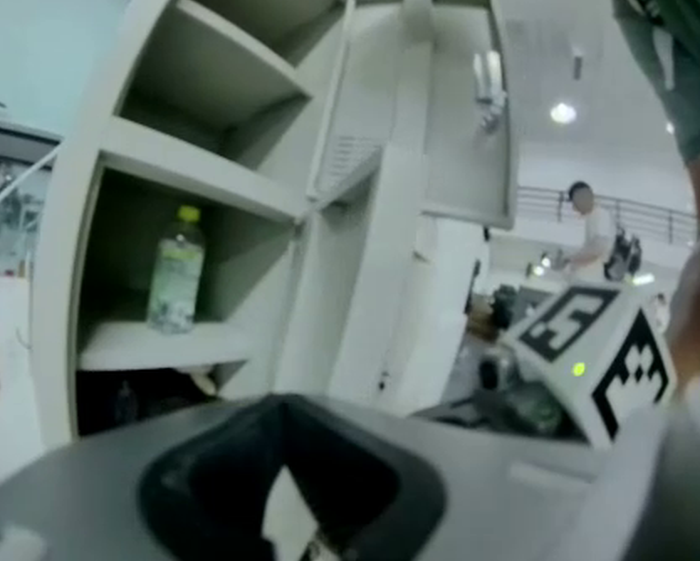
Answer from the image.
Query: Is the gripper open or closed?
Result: I can't tell from this view.
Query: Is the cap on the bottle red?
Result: No, it's yellow-green.
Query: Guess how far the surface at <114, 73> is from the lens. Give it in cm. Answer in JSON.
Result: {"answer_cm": 10.6}
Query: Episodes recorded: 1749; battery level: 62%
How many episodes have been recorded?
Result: 1749 episodes
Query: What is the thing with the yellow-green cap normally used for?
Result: It is normally used for holding a drink.
